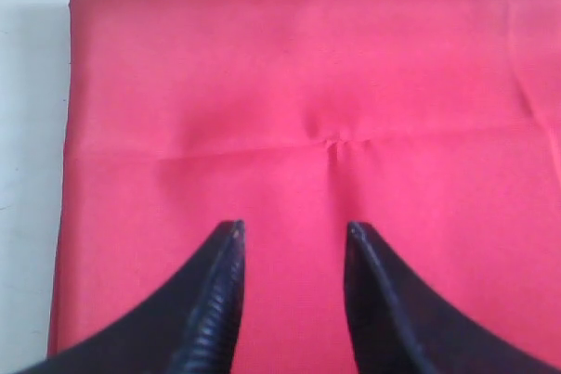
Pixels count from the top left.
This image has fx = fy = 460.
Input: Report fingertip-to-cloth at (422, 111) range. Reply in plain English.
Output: Around 26.4cm to the cloth.
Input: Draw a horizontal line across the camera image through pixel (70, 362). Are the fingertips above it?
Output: Yes.
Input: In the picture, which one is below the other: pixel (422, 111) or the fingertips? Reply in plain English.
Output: The fingertips appear below pixel (422, 111) in the picture.
